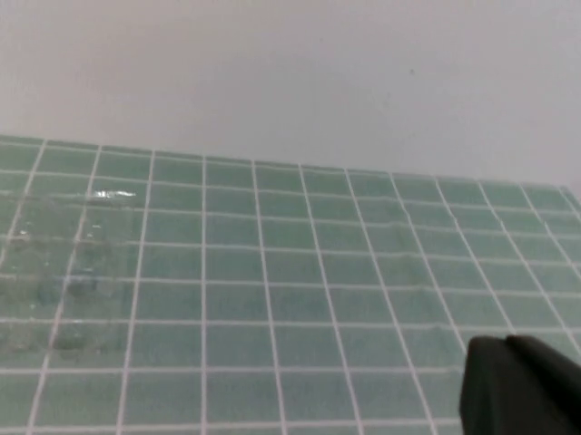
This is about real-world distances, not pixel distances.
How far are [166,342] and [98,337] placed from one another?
42 mm

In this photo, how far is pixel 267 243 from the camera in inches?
17.44

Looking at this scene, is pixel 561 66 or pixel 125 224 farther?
pixel 561 66

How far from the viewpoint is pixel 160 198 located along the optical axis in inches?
18.03

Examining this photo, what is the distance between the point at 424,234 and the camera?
49.1 centimetres

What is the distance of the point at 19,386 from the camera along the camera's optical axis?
317 millimetres

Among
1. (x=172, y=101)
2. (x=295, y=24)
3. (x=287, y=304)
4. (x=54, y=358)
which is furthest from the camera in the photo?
(x=172, y=101)

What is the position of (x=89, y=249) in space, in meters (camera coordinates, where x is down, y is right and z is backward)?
(0.015, -0.145, -0.402)

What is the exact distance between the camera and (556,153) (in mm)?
563

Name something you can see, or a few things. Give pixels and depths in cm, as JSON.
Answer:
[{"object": "tray", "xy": [54, 272], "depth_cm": 38.1}]

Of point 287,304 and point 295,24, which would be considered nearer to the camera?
point 287,304

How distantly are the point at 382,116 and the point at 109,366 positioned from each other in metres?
0.320

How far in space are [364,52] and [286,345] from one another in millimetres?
252

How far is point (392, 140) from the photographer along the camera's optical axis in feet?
1.731

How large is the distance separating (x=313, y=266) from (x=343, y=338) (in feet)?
0.227

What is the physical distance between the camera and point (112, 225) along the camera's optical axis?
1.390ft

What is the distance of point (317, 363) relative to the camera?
1.201ft

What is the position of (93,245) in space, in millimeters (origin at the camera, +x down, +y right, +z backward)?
(12, -143, -406)
